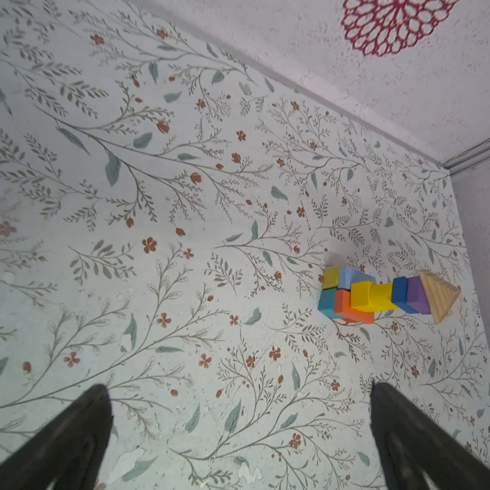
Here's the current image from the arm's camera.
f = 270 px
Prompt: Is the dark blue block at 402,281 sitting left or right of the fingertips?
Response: right

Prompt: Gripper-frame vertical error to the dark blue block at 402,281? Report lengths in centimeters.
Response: down 9.2 centimeters

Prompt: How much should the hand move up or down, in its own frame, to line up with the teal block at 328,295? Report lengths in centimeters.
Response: down 15.2 centimeters

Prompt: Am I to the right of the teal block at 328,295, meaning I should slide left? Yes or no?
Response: no

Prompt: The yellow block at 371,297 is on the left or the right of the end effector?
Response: right

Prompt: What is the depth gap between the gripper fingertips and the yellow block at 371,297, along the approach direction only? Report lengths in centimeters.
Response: 21.5 centimeters

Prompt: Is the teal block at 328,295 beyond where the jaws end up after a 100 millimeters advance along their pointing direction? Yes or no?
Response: yes

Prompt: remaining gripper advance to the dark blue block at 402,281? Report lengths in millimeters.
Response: 200 millimeters

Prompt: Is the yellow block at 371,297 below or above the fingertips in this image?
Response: above

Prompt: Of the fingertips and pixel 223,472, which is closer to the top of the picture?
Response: the fingertips

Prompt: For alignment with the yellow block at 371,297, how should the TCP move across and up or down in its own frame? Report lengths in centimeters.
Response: right 16.3 centimeters / down 12.4 centimeters

